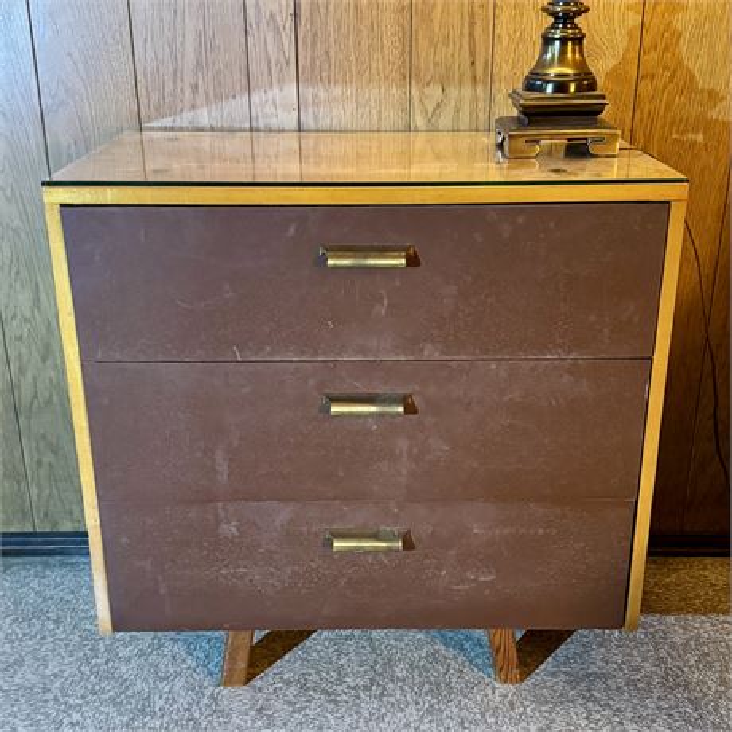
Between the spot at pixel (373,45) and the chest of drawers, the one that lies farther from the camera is the spot at pixel (373,45).
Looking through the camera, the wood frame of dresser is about 5.0 feet away.
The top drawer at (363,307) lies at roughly 5.2 feet from the camera.
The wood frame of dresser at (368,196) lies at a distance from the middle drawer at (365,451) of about 1.1 feet.
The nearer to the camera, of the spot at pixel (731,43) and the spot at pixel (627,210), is the spot at pixel (627,210).
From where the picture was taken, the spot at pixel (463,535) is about 5.6 feet away.
